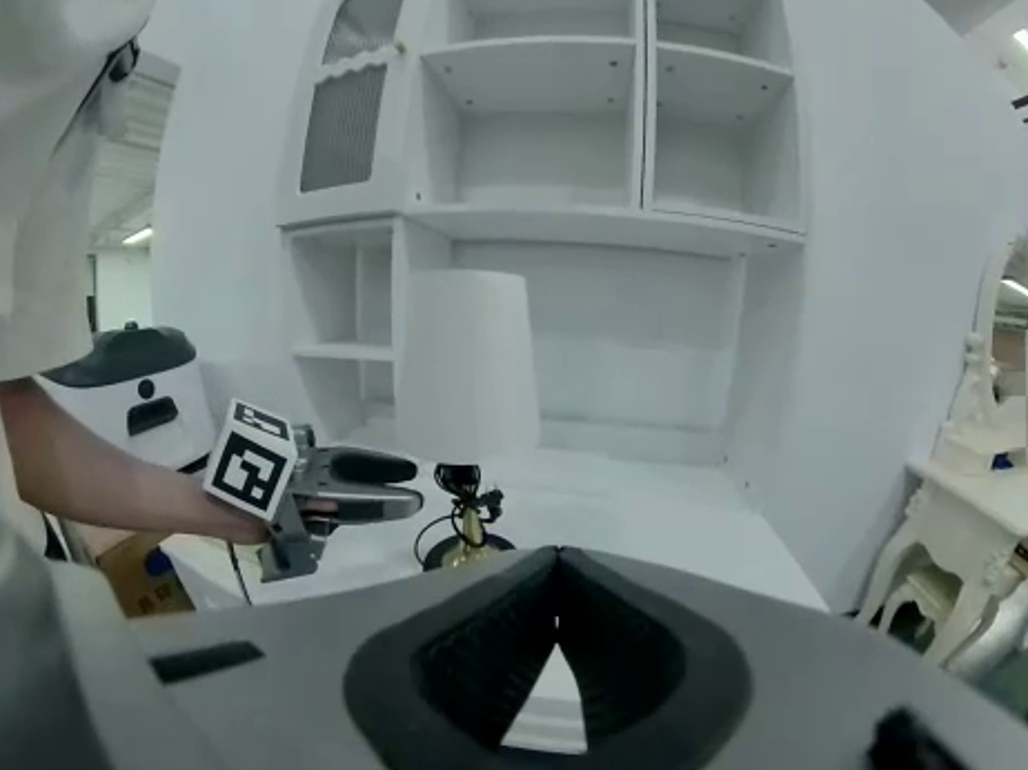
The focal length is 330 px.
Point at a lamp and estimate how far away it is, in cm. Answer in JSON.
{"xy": [466, 383], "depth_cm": 29.2}
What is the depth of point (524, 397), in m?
0.323
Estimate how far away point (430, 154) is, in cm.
57.6
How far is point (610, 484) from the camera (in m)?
0.684
